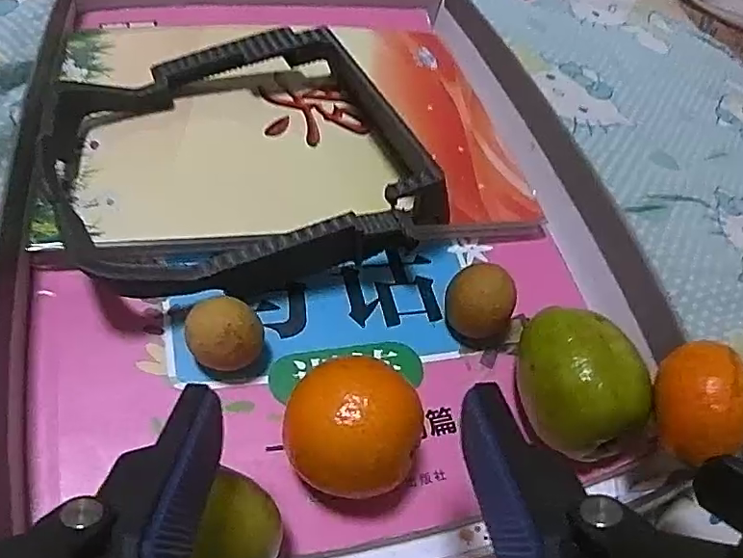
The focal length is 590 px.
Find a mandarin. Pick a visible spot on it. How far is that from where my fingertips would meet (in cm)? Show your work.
Where the fingertips would meet: at (345, 398), depth: about 13.1 cm
Mandarin: at (354, 415), depth: about 14.4 cm
Ahead = object depth - fingertip depth = 14.4 - 13.1 = 1.3 cm
Right of the fingertips: about 0.2 cm
Down from the fingertips: about 0.8 cm
Total distance = sqrt(ahead^2 + right^2 + down^2) = sqrt(1.3^2 + 0.2^2 + 0.8^2) = 1.5 cm
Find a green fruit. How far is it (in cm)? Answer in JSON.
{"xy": [584, 385], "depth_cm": 16.6}
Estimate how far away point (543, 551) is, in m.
0.071
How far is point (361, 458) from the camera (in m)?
0.142
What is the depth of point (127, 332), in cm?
18.3
